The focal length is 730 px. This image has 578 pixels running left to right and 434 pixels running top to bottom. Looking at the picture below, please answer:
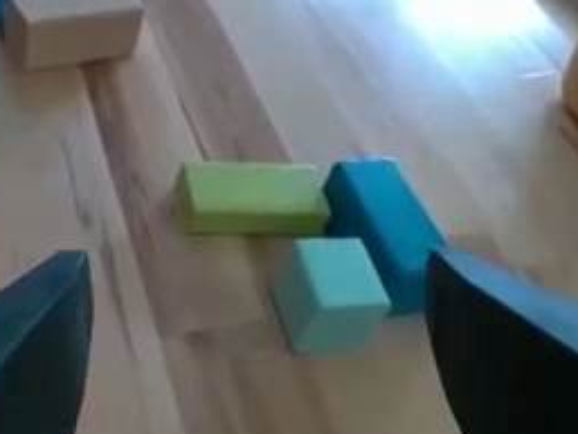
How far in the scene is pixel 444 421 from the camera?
281 millimetres

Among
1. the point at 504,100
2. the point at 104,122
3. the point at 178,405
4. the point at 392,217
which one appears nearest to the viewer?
the point at 178,405

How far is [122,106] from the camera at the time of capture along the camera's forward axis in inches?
13.38

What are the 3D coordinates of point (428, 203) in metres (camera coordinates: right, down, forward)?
(0.065, -0.007, 0.361)

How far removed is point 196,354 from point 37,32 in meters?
0.17

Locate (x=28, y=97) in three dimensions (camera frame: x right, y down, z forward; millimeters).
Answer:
(-120, -55, 323)

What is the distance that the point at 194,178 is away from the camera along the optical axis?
30.1 centimetres

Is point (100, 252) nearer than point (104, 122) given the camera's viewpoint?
Yes

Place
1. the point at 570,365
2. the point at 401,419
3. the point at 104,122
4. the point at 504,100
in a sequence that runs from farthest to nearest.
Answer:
1. the point at 504,100
2. the point at 104,122
3. the point at 401,419
4. the point at 570,365

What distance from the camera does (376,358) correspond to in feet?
0.95

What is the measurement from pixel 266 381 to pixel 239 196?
0.249 ft

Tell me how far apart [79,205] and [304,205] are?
0.09m

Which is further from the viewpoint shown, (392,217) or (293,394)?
(392,217)

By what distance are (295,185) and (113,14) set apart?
122mm

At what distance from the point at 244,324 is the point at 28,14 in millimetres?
170

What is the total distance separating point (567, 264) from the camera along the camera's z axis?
14.24 inches

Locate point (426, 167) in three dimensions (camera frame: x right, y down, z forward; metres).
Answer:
(0.067, -0.026, 0.379)

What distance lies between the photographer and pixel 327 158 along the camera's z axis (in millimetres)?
360

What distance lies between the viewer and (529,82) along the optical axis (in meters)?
0.47

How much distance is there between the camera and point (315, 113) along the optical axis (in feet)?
1.25

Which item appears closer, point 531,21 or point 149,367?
point 149,367

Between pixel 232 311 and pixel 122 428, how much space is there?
2.50 inches

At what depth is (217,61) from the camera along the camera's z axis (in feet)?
1.27
